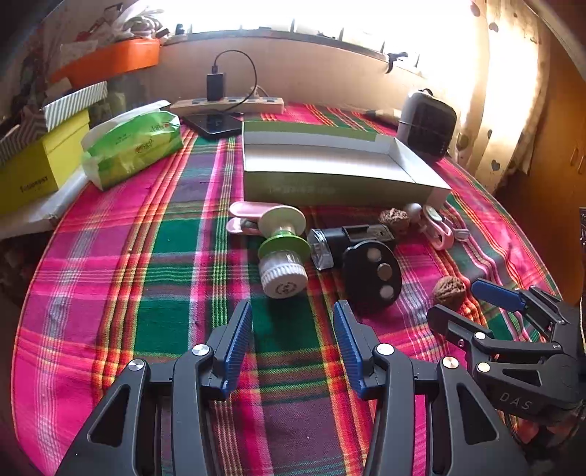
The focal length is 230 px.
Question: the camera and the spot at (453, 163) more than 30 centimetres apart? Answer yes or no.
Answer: yes

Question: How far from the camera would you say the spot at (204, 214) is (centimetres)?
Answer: about 18.3 centimetres

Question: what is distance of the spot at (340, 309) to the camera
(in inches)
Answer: about 4.2 inches

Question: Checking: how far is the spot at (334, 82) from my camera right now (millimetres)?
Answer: about 513 millimetres

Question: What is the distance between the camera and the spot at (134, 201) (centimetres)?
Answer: about 18.4 centimetres

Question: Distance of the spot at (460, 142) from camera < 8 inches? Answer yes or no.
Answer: no

